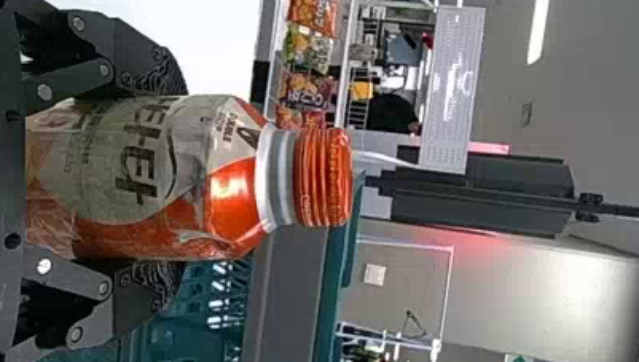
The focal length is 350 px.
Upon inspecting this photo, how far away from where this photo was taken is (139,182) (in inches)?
4.71

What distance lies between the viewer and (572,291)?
2.029 metres

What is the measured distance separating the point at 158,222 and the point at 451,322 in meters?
2.382

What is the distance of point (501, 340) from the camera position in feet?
6.908

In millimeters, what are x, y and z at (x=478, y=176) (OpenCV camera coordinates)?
(659, -20, 1435)

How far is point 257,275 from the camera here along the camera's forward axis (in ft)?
0.708

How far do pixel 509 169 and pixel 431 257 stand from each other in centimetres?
89.5

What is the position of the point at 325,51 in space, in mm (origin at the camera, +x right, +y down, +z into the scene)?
(27, -562, 1496)

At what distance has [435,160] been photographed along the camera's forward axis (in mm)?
1440

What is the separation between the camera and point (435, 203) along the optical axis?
4.826 feet

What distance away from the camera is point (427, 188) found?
1418mm

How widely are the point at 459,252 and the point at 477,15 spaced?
4.462 feet

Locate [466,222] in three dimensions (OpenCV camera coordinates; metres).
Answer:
(0.632, 0.179, 1.496)

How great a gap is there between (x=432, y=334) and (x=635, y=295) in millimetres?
1137

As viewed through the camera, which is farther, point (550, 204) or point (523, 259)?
point (523, 259)

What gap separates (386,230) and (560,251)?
101.4cm

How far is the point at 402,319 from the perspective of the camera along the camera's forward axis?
2208mm

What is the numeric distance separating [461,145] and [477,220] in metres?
0.331

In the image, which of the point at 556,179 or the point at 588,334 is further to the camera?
the point at 588,334

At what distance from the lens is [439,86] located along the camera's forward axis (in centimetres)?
143.4

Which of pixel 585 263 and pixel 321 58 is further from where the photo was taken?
pixel 585 263
